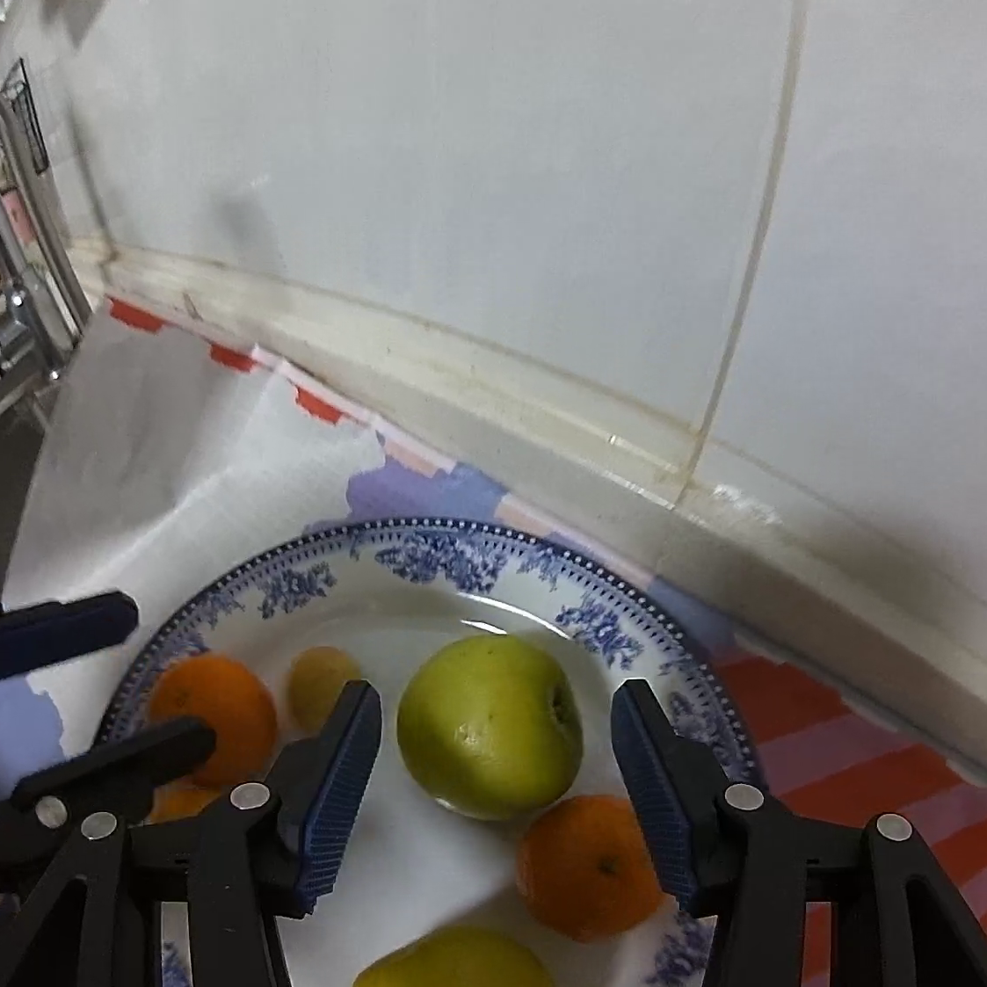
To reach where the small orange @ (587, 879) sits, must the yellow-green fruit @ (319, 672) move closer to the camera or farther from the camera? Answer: closer
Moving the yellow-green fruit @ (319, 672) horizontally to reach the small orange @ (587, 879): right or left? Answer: right
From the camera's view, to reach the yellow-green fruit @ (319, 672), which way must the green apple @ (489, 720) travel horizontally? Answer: left
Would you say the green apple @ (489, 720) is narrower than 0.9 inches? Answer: no
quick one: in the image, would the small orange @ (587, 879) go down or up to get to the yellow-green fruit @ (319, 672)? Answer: up
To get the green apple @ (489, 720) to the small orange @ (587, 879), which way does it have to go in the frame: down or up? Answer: down
